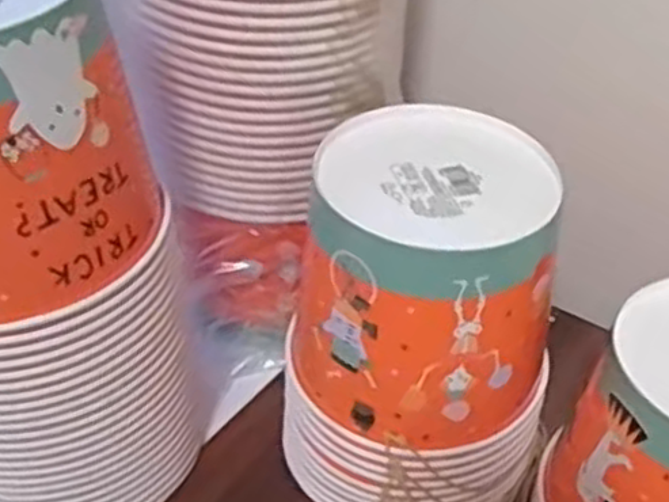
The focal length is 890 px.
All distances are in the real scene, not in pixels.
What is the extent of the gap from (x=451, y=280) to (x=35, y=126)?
195 millimetres

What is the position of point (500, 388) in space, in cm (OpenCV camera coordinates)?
(9.3, 7.7, 47.8)

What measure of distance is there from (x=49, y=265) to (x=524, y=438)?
28.9 centimetres

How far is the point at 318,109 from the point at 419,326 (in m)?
0.164

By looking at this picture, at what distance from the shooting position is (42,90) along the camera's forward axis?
1.267 feet

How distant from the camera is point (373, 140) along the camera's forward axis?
1.620 ft

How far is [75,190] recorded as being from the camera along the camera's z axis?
416 millimetres

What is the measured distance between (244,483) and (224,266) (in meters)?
0.142

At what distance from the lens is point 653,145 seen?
0.684 meters

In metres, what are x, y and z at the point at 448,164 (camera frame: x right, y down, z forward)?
(0.065, -0.046, 0.487)

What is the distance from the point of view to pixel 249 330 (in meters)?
0.635

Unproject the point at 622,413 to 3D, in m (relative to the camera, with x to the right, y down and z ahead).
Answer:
(0.151, 0.085, 0.443)

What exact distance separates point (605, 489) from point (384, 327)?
151 millimetres

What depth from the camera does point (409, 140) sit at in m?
0.497

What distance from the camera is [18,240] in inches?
16.13

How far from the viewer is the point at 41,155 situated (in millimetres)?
397

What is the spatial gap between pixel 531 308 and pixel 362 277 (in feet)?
0.305

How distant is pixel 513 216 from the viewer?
0.448 meters
